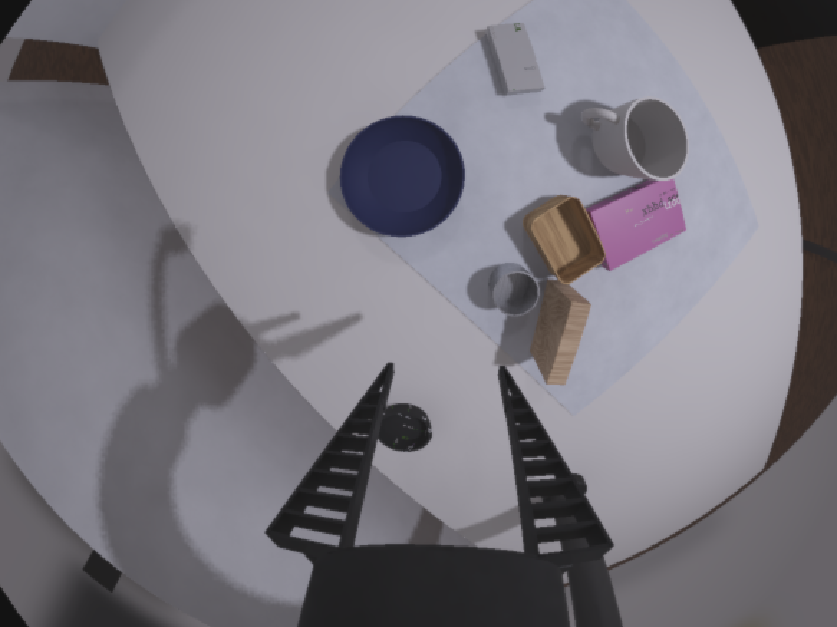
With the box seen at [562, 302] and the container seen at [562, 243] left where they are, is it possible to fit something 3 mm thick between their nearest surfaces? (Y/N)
Y
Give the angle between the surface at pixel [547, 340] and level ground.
90°
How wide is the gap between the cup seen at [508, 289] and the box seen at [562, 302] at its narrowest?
20 mm
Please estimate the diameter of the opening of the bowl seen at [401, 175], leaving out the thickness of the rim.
116 mm
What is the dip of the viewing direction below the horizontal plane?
66°
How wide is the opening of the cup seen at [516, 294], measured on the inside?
46 mm
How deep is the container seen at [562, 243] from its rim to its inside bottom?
33 mm
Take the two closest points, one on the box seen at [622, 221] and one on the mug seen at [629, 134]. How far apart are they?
14 mm
